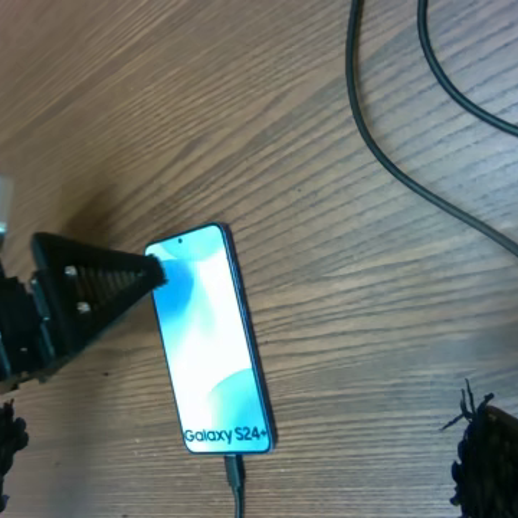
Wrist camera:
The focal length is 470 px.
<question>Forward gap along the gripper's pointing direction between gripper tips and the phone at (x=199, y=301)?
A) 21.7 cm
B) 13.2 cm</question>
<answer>A</answer>
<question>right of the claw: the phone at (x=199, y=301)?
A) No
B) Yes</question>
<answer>A</answer>
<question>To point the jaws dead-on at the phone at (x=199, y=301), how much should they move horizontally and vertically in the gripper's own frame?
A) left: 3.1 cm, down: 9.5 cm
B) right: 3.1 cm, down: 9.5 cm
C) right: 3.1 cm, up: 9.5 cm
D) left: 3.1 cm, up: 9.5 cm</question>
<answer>A</answer>
